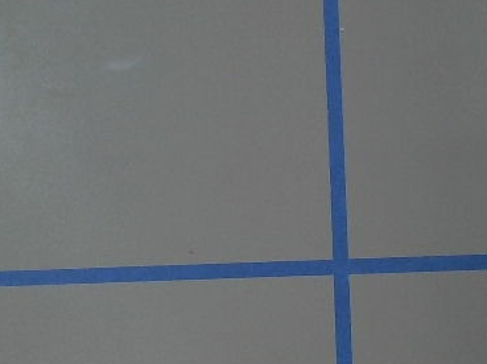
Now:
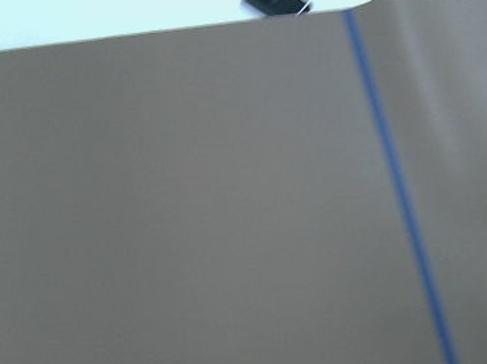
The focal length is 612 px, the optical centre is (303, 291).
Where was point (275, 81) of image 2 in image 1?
out of view
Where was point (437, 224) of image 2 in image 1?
out of view
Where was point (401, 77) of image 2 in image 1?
out of view
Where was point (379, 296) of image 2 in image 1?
out of view
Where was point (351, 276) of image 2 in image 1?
out of view
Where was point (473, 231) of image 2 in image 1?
out of view
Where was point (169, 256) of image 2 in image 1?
out of view
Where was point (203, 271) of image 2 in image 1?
out of view
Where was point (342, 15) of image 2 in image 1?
out of view
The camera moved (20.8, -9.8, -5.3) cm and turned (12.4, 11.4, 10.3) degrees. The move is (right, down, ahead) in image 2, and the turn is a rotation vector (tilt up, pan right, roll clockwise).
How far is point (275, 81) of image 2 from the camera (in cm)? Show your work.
Match in image 1: out of view, so can't triangulate
Depth ≈ 58.8 cm
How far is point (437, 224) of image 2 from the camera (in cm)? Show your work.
Match in image 1: out of view, so can't triangulate
Depth ≈ 56.2 cm
